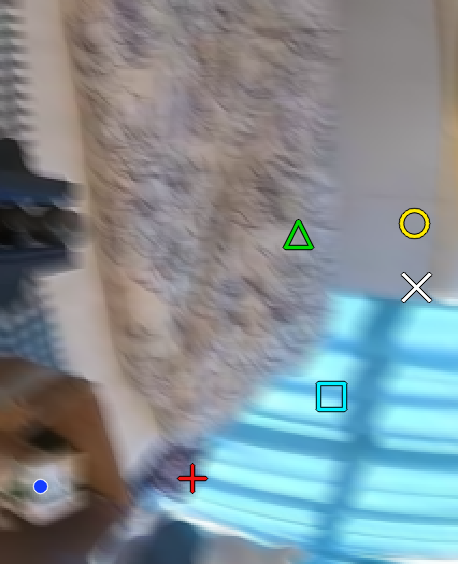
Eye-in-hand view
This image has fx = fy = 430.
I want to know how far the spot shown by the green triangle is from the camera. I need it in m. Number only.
0.85
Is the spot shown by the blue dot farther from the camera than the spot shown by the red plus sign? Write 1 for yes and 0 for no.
0
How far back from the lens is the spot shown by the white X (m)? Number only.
1.29
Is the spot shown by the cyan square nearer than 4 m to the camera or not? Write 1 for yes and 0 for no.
1
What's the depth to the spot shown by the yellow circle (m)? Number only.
1.22
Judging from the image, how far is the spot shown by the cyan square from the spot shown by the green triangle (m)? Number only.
1.00
